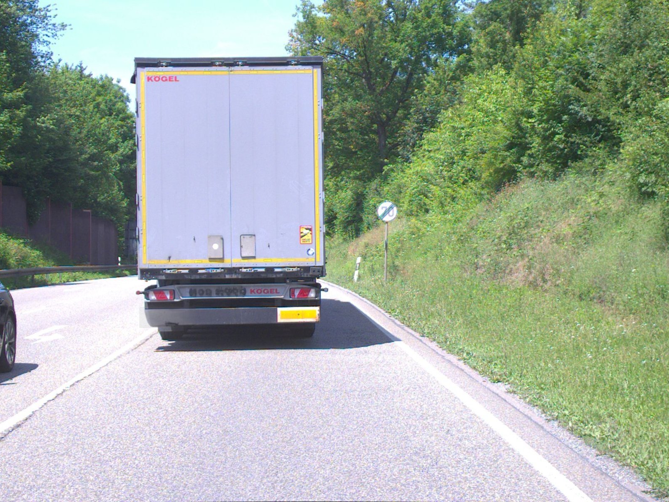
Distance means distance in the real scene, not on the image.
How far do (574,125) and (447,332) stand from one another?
12.1 meters

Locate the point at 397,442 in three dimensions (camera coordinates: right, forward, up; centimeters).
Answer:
(45, 1032, -137)

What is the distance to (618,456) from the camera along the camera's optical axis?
9464mm

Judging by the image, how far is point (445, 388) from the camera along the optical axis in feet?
45.8

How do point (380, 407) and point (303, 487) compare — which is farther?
point (380, 407)

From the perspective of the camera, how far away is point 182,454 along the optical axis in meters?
9.94

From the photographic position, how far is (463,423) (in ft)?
37.1

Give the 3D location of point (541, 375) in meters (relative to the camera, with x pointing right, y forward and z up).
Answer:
(2.14, 14.83, -1.28)

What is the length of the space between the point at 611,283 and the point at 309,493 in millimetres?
15560

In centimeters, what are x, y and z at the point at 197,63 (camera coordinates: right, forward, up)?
(-181, 1890, 246)

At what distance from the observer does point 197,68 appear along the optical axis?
18.8 m

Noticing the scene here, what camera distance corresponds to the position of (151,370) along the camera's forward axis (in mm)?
16377

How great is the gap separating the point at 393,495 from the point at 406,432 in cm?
263

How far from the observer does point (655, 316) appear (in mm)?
20308

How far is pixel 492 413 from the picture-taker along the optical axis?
11.9 metres

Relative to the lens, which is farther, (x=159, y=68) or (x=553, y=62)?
(x=553, y=62)

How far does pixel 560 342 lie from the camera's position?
19.6 metres

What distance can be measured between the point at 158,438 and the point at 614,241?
16.4 meters

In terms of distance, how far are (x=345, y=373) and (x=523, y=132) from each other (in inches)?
981

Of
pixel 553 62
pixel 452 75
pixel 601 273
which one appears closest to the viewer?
pixel 601 273

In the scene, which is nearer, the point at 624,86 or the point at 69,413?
the point at 69,413

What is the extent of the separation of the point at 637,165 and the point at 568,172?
24.7 ft

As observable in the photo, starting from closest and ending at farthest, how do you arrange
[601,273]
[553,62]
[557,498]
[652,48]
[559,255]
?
1. [557,498]
2. [601,273]
3. [559,255]
4. [652,48]
5. [553,62]
